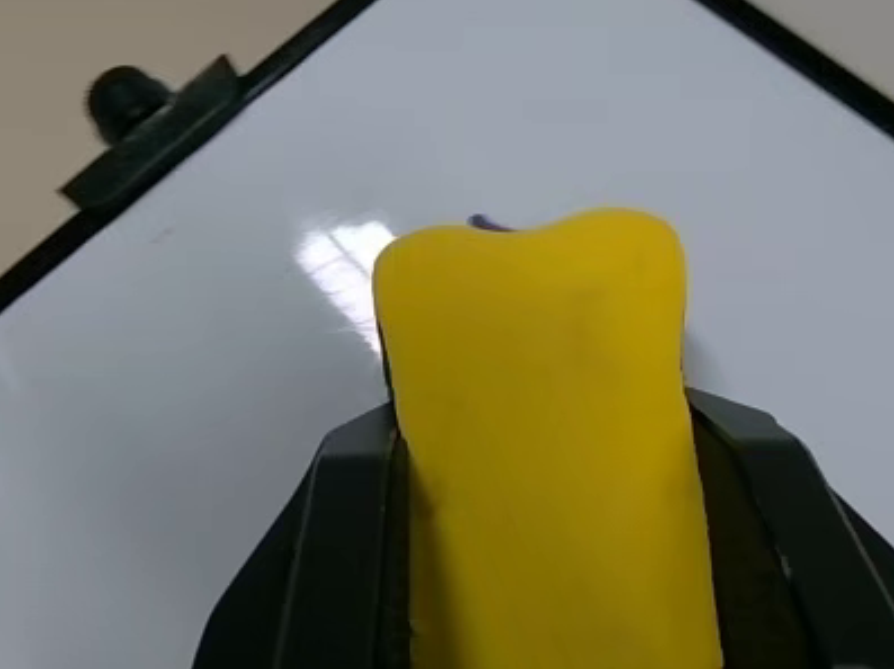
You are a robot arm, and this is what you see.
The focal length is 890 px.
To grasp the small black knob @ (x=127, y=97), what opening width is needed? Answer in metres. 0.011
